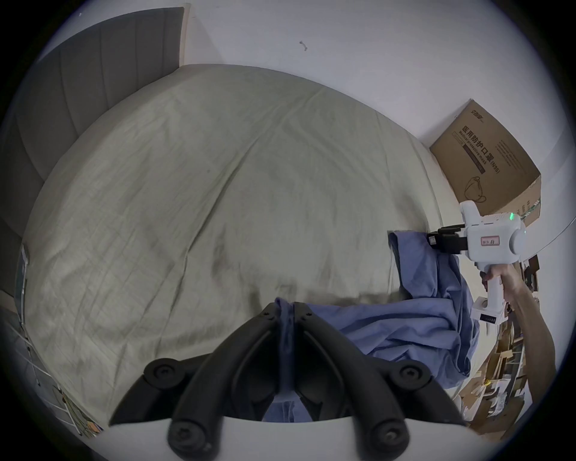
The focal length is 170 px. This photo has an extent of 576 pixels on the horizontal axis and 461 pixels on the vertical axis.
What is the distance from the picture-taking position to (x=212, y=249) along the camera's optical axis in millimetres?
169

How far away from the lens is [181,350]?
11.6 centimetres

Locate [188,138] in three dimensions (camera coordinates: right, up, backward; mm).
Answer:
(-168, 157, -228)

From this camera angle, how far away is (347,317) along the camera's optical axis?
6.55 inches

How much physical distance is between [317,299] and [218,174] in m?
0.203

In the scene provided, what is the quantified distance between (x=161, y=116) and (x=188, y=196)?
9.90 inches

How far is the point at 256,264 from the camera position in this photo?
0.176 m

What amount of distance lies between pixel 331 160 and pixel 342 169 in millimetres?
26

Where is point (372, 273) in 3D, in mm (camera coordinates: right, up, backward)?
(116, -58, -212)

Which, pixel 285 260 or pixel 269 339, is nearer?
pixel 269 339

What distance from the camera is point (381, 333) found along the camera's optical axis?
163 mm

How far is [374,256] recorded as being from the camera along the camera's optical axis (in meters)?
0.225

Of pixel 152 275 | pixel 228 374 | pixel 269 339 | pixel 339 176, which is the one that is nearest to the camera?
pixel 228 374

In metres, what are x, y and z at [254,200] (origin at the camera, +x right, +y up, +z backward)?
(-0.042, 0.039, -0.209)

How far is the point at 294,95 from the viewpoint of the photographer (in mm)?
417

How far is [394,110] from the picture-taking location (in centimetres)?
63.6

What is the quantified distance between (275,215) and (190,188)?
11.7 centimetres

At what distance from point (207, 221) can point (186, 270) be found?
0.061m

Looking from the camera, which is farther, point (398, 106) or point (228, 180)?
point (398, 106)

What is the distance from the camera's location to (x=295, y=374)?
7.7cm

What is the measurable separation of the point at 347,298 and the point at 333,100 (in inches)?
25.38

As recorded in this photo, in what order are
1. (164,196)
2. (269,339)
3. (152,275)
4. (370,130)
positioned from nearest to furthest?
1. (269,339)
2. (152,275)
3. (164,196)
4. (370,130)
